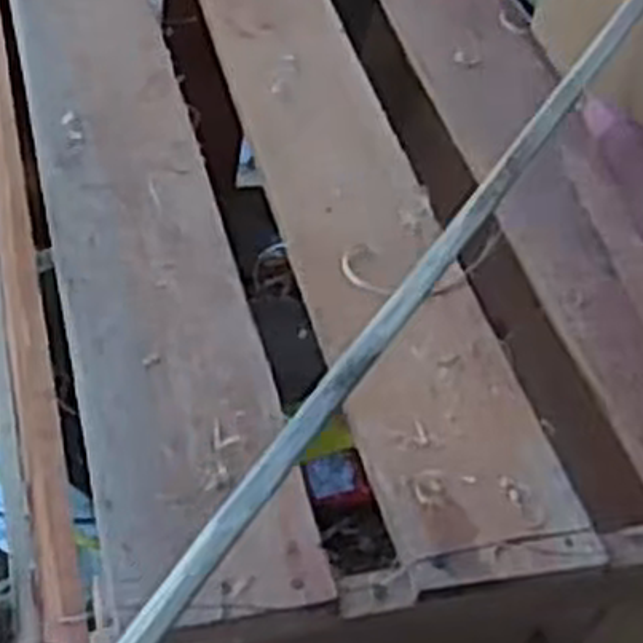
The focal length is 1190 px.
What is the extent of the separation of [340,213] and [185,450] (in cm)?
18.0

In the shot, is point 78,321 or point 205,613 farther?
point 78,321

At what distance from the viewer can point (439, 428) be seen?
0.543 meters

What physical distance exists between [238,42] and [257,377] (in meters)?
0.282

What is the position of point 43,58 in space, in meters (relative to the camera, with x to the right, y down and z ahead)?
(-0.161, -0.153, 0.679)

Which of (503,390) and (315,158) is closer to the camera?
(503,390)

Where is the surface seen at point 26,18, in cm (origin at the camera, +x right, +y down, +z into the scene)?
(-17.9, -18.4, 70.7)

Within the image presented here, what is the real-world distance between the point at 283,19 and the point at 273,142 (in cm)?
12.8

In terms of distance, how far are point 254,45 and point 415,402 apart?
28.9cm

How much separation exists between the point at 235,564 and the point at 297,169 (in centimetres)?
25.3

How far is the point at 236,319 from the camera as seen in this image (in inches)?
22.13

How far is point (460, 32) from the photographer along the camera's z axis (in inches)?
30.45

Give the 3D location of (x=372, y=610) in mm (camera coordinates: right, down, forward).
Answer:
(20, 114, 485)

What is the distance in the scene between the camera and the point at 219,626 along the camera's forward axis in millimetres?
465

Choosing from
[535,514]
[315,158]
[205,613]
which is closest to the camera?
[205,613]

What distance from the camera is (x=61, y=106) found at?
65.0 centimetres

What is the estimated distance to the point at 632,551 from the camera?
53.0 centimetres

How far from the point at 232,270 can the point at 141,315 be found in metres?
0.054

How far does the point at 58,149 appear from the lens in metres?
0.623

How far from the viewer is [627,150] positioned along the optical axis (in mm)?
452

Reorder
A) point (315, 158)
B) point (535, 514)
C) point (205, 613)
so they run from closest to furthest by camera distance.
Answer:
point (205, 613) → point (535, 514) → point (315, 158)

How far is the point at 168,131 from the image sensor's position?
0.651m
